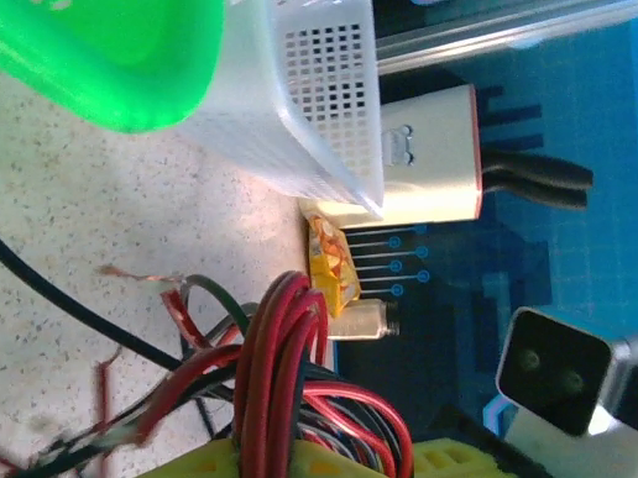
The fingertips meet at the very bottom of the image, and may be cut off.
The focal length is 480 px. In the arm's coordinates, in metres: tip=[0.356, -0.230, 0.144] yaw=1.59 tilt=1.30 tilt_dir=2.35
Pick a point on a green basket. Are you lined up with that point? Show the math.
Green basket: pixel (127, 63)
Spot straight below the gripper: left of the image
Error right in the image ≈ -0.008 m (measured in the arm's xy plane; from this camera angle, the point appears right of the landing spot)
Error up in the image ≈ 0.098 m
Image right, in the arm's axes = (cos(yaw), sin(yaw)) = (cos(1.59), sin(1.59)) = (-0.019, 1.000)
Image up, in the arm's axes = (-sin(yaw), cos(yaw)) = (-1.000, -0.019)
Move = error right × image right + error up × image up = -0.008 × (-0.019, 1.000) + 0.098 × (-1.000, -0.019) = (-0.098, -0.010) m
Target = tip + move = (0.356, -0.230) + (-0.098, -0.010) = (0.258, -0.240) m
Distance to move = √((-0.098)² + (-0.010)²) = 0.099 m
Lined up (within 0.02 m)? 0.099 ≥ 0.02, so no
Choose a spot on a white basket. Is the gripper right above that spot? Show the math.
White basket: pixel (289, 109)
Spot straight below the gripper: left of the image
Error right in the image ≈ 0.083 m
Error up in the image ≈ 0.141 m
Image right, in the arm's axes = (cos(yaw), sin(yaw)) = (cos(1.59), sin(1.59)) = (-0.019, 1.000)
Image up, in the arm's axes = (-sin(yaw), cos(yaw)) = (-1.000, -0.019)
Move = error right × image right + error up × image up = 0.083 × (-0.019, 1.000) + 0.141 × (-1.000, -0.019) = (-0.143, 0.080) m
Target = tip + move = (0.356, -0.230) + (-0.143, 0.080) = (0.213, -0.150) m
Distance to move = √((-0.143)² + 0.080²) = 0.164 m
Lined up (within 0.02 m)? 0.164 ≥ 0.02, so no
